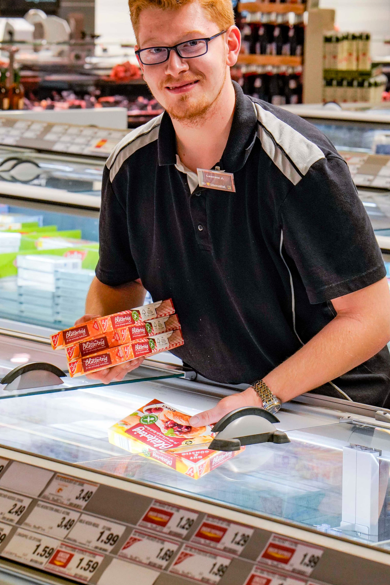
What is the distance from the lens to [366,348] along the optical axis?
1712mm

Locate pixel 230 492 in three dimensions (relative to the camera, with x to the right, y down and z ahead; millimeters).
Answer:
(37, 211, 1232)

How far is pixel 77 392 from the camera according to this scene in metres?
1.59

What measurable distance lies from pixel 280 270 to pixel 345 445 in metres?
0.44

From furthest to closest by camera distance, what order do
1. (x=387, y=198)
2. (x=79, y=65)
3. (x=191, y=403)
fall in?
(x=79, y=65)
(x=387, y=198)
(x=191, y=403)

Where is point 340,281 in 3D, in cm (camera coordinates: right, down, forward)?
(21, -2, 167)

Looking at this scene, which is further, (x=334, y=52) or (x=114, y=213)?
(x=334, y=52)

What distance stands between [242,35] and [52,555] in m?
6.23

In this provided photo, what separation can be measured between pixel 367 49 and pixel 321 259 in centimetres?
602

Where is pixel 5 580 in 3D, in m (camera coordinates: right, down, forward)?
(-0.20, 0.31, 1.26)

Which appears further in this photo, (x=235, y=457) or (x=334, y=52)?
(x=334, y=52)

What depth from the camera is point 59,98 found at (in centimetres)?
655

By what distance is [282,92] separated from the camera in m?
7.11

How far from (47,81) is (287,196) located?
16.4 ft

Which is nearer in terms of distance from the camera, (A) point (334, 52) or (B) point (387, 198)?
(B) point (387, 198)

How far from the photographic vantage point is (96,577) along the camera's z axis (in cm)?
123

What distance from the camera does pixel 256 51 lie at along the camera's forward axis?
22.7ft

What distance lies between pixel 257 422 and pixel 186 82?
549mm

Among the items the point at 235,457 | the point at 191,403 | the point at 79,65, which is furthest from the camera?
the point at 79,65

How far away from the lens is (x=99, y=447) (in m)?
1.38

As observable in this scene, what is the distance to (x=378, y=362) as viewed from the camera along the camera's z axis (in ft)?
6.13

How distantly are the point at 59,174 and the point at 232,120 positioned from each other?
249 cm

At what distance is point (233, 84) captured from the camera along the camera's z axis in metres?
1.82
